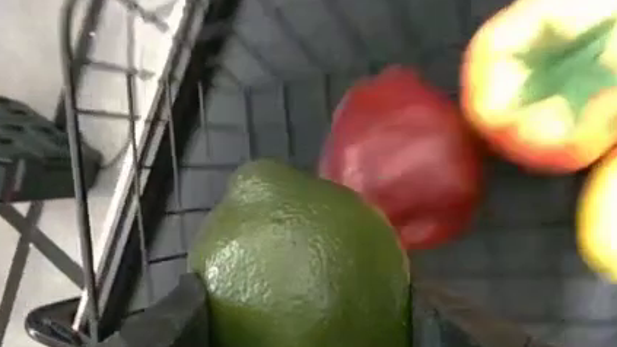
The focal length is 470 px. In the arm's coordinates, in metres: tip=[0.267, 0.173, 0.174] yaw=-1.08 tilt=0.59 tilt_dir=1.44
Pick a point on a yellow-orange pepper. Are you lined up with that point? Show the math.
Yellow-orange pepper: pixel (579, 61)
Going straight down, the gripper lands at: (309, 295)
Offset right in the picture ≈ 0.062 m
Offset up in the picture ≈ 0.073 m
Picture right, in the arm's axes = (cos(yaw), sin(yaw)) = (cos(-1.08), sin(-1.08)) = (0.471, -0.882)
Picture up, in the arm's axes = (-sin(yaw), cos(yaw)) = (0.882, 0.471)
Move = offset right · picture right + offset up · picture up = 0.062 · (0.471, -0.882) + 0.073 · (0.882, 0.471) = (0.094, -0.020) m
New position = tip + move = (0.267, 0.173) + (0.094, -0.020) = (0.361, 0.153) m
Length of the move = √(0.094² + (-0.020)²) = 0.096 m
Lined up (within 0.02 m)? 0.096 ≥ 0.02, so no
